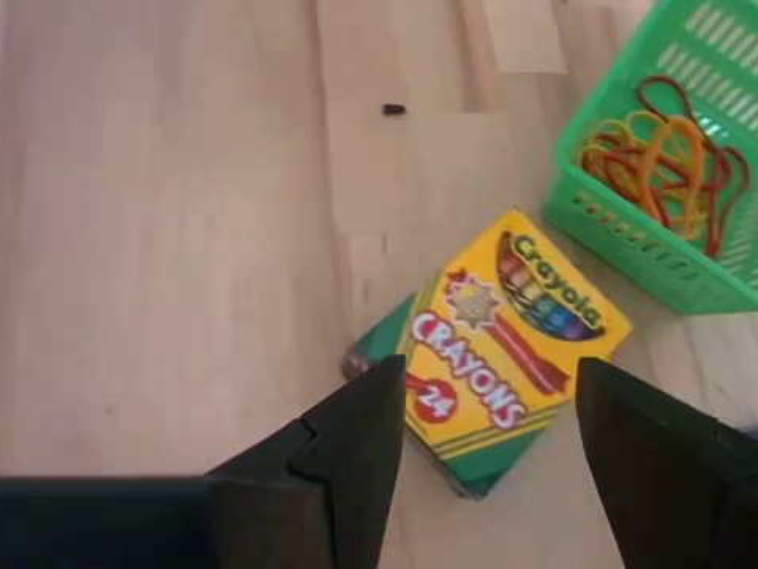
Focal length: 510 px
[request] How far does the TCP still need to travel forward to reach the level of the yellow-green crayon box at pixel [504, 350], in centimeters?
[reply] 8.2
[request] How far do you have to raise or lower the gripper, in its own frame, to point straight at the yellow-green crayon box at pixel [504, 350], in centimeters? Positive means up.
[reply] -3.7
